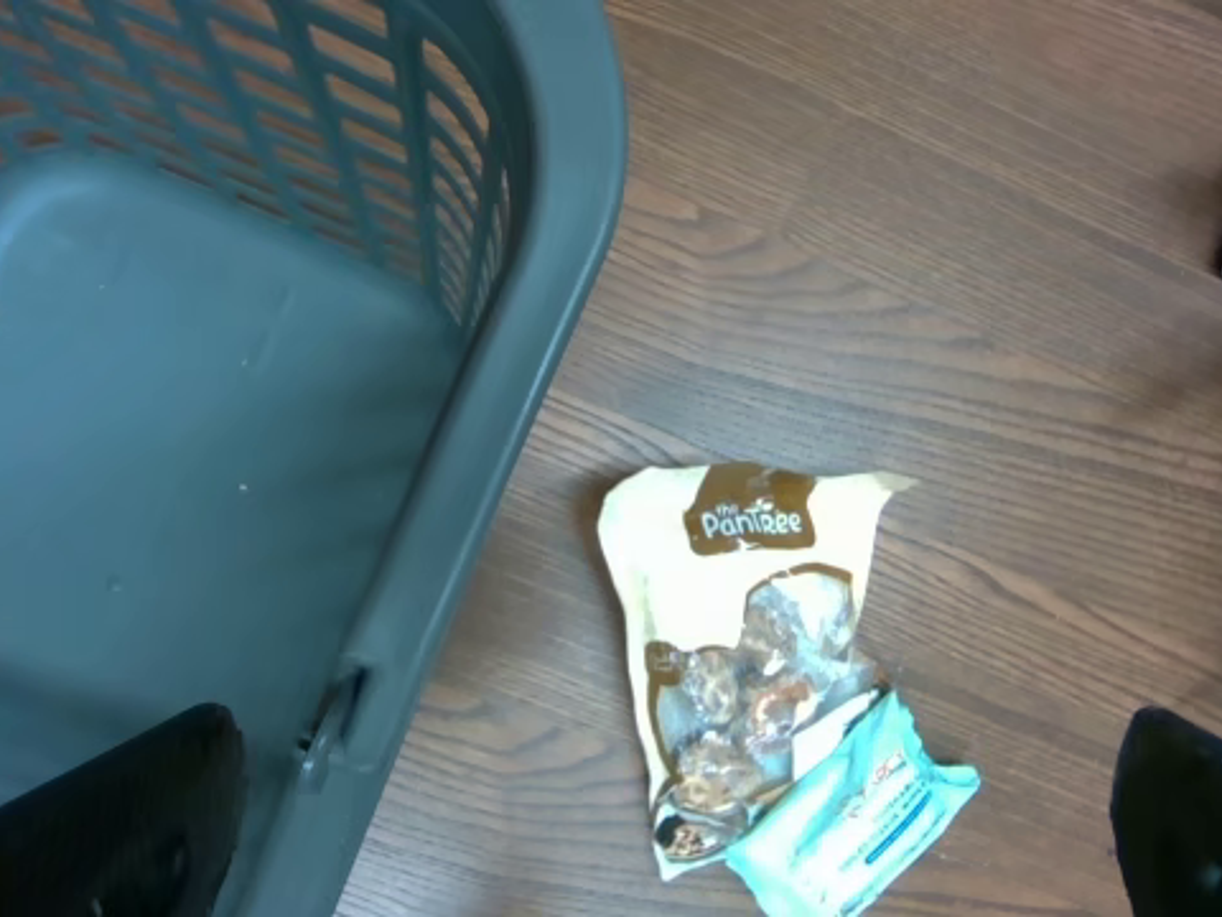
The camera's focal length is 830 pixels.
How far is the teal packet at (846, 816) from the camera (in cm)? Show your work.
Actual size ≈ 6.9 cm
Edge pixels: (804, 774), (899, 869)
Apparent size = √((899 - 804)² + (869 - 774)²) = 134 px
Depth = focal length · actual size / apparent size = 830 · 6.9 / 134 = 42.7 cm
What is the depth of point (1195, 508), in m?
0.49
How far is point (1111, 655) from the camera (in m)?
0.48
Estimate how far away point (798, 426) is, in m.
0.45
